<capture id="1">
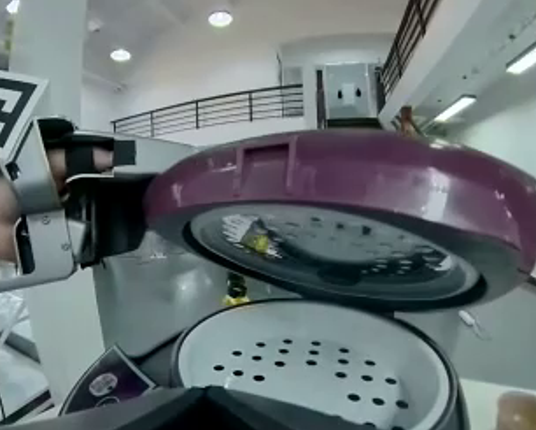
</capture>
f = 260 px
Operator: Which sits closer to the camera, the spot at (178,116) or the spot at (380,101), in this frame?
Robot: the spot at (380,101)
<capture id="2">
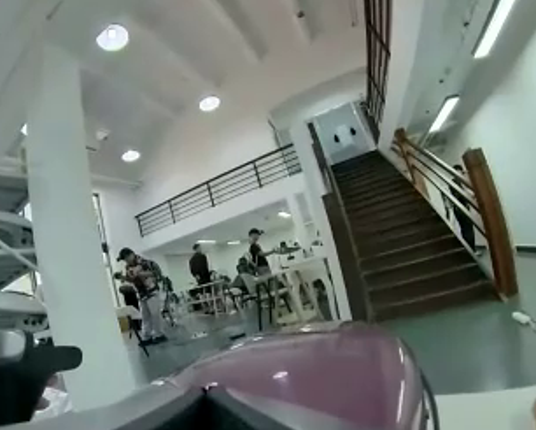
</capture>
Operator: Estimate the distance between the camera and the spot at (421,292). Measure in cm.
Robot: 244 cm
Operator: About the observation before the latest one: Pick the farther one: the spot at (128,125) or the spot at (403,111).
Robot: the spot at (128,125)
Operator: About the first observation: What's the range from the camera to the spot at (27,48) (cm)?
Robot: 73 cm
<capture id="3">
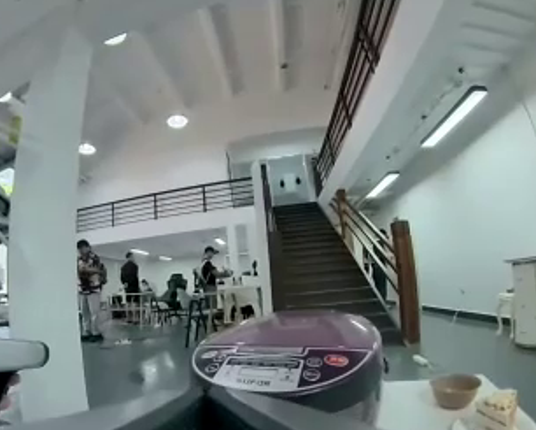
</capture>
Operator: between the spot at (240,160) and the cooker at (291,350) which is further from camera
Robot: the spot at (240,160)
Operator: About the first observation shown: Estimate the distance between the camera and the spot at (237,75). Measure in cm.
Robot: 672 cm
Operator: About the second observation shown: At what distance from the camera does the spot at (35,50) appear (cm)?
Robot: 115 cm
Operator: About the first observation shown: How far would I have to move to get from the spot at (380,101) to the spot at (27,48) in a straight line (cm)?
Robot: 656 cm
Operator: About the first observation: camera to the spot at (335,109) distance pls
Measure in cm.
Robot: 751 cm
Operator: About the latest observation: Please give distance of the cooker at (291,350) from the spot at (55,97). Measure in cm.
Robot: 154 cm
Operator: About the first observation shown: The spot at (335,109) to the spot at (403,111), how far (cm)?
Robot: 361 cm
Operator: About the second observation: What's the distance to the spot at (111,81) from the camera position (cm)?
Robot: 540 cm
